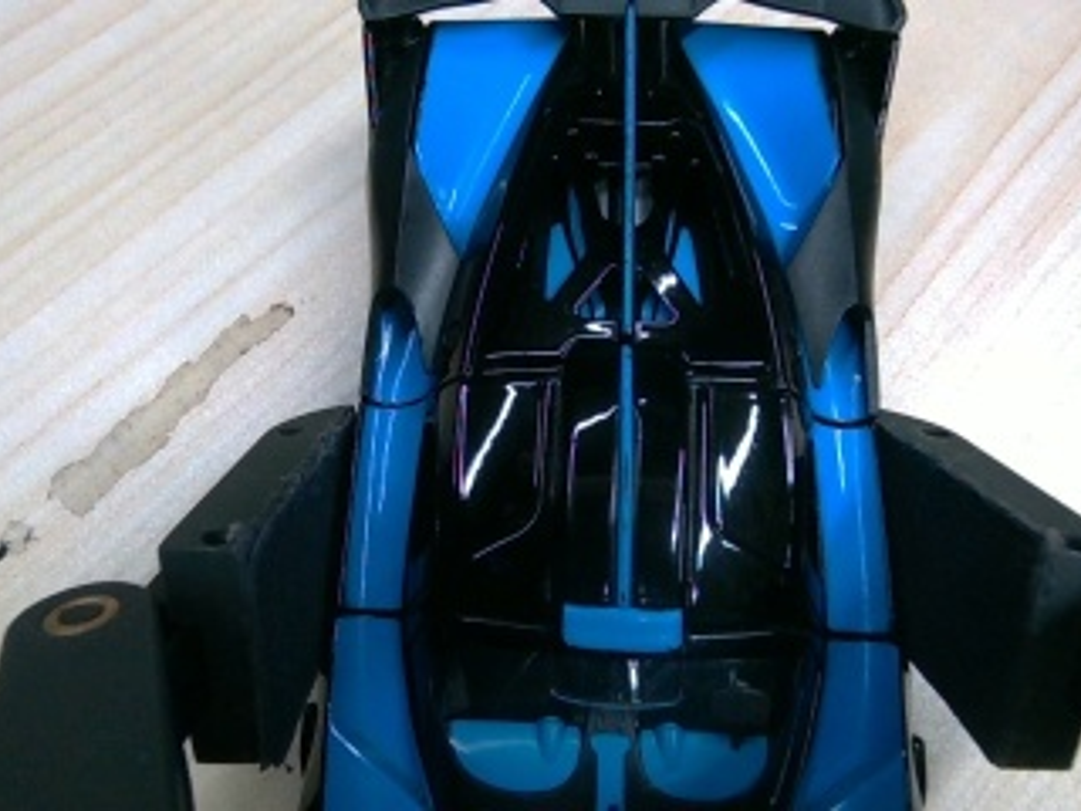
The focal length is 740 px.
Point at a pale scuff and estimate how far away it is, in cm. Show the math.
Position in the image: (170, 413)
Opposite edges: (60, 503), (286, 304)
Size in the image = sqrt((286 - 60)**2 + (503 - 304)**2) = 301 px
True size ~ 4.6 cm
Depth = focal length * true size / size in the image = 740 * 4.6 / 301 = 11.3 cm
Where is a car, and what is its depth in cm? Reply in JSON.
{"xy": [626, 407], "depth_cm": 6.9}
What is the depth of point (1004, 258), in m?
0.117
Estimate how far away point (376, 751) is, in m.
0.067
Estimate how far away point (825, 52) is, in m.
0.078
